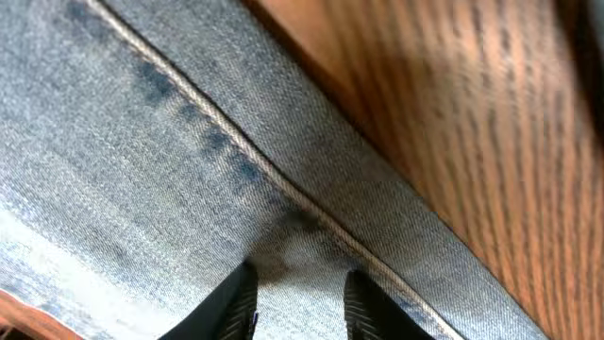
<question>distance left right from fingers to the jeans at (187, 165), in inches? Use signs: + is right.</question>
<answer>-1.1</answer>
